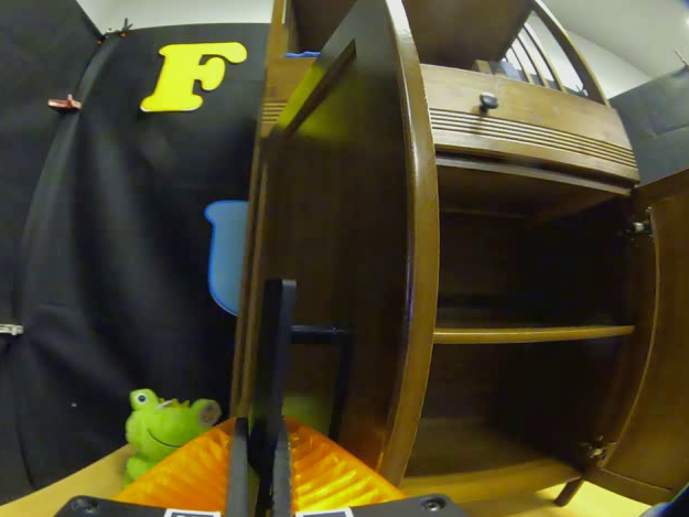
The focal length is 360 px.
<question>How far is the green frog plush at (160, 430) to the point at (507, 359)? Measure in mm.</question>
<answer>786 millimeters</answer>
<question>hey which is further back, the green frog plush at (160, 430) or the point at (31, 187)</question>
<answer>the point at (31, 187)</answer>
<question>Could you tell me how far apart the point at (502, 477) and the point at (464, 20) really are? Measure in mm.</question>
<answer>1137 millimeters</answer>
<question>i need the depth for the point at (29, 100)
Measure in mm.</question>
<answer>571 millimeters</answer>
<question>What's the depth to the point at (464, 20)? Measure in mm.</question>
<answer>697 millimeters</answer>
